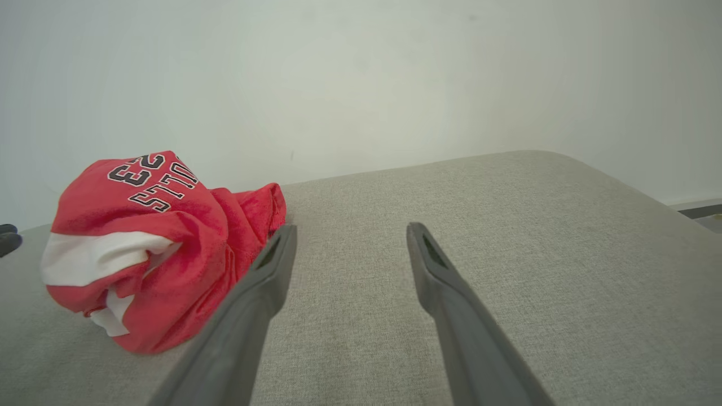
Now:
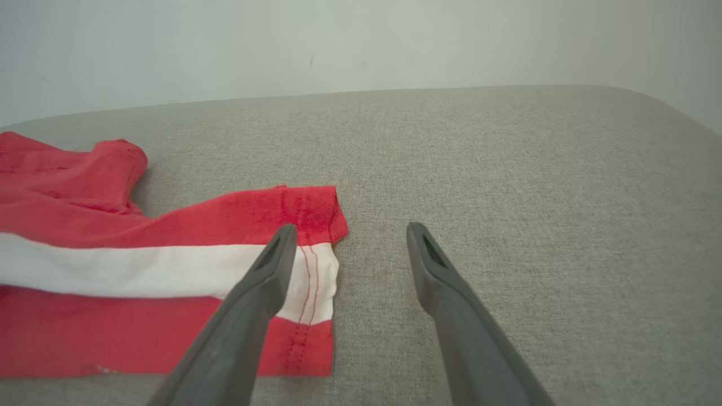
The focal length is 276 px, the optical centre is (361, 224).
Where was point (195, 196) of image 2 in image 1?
hidden
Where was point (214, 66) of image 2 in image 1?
[207, 166]
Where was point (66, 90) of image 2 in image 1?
hidden
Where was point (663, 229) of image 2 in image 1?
[553, 260]
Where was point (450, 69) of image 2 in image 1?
[403, 150]
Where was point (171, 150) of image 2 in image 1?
hidden
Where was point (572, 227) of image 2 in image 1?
[488, 268]
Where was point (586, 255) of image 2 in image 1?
[498, 287]
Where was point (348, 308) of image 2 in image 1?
[333, 348]
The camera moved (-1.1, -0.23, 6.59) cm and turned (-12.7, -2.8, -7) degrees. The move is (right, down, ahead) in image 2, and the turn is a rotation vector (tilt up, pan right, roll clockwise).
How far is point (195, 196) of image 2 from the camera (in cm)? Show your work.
Same point in image 1: hidden, so can't triangulate
Depth ≈ 20.2 cm
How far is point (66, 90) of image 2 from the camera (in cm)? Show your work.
Same point in image 1: hidden, so can't triangulate
Depth ≈ 55.2 cm
